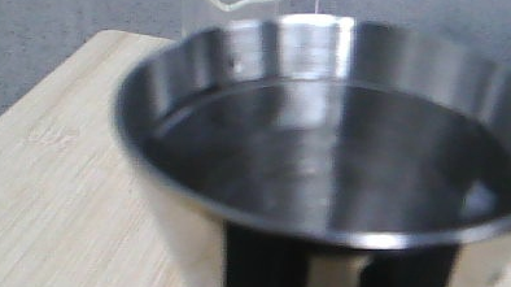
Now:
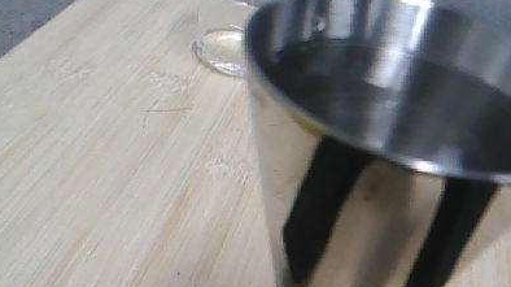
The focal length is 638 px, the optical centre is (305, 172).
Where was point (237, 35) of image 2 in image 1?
hidden
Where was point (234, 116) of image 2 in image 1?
hidden
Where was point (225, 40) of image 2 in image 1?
hidden
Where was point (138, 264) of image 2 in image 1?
out of view
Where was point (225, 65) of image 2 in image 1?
hidden
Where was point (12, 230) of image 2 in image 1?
out of view
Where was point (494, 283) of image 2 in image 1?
out of view
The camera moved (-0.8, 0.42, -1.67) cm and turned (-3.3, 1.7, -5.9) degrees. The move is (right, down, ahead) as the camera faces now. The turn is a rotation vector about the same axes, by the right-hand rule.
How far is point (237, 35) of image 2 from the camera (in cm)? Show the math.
Same point in image 1: hidden, so can't triangulate
Depth ~ 28.5 cm
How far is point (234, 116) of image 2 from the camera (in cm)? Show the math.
Same point in image 1: hidden, so can't triangulate
Depth ~ 27.0 cm
